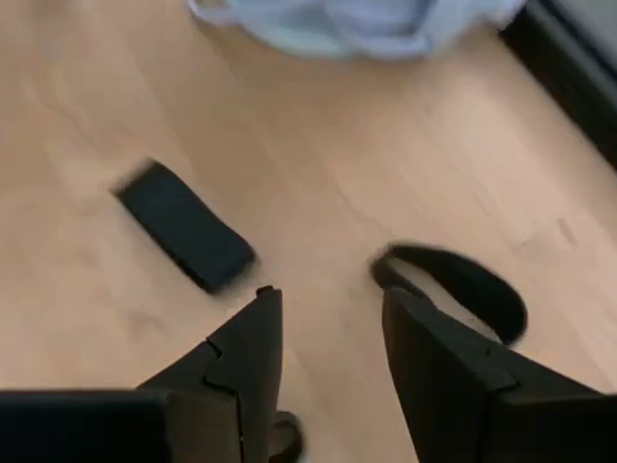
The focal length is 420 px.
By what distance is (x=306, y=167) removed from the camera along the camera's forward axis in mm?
174

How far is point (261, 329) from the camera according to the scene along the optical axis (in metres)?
0.078

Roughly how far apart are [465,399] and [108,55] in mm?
195

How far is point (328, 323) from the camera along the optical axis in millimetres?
152

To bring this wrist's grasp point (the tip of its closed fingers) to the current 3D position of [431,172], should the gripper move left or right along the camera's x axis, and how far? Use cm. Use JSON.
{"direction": "right", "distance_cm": 4.6}

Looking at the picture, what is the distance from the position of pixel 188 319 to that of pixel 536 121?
177 millimetres

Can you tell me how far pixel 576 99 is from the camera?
0.196 metres

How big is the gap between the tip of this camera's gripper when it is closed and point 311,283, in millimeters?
48

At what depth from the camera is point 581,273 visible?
0.170 metres

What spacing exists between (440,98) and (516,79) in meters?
0.042

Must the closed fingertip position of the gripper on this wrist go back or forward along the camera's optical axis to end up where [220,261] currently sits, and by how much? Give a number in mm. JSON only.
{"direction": "forward", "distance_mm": 39}

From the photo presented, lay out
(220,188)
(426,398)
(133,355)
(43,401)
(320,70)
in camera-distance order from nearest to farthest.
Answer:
(43,401), (426,398), (133,355), (220,188), (320,70)

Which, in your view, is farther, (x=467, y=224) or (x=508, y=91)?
(x=508, y=91)

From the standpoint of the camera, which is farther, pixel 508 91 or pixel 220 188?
pixel 508 91

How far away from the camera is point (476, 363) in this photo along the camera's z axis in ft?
0.216

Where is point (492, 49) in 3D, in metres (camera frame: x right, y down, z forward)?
(0.091, -0.090, 0.207)

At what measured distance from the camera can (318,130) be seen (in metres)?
0.180

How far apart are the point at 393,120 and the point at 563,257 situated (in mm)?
91

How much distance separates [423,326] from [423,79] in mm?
150

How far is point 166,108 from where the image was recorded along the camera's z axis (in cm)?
17.6

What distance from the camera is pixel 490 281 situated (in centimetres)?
16.1

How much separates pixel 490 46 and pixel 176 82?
0.153 m

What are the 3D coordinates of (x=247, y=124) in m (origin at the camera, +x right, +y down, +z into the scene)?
(-0.027, -0.046, 0.177)

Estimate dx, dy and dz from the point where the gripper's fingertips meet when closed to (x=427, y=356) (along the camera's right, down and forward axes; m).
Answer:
(0.016, 0.005, -0.031)

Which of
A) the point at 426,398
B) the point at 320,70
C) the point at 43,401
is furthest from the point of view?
the point at 320,70

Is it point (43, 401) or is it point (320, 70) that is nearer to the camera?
point (43, 401)

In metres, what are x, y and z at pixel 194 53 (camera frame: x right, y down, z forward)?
(-0.052, -0.082, 0.188)
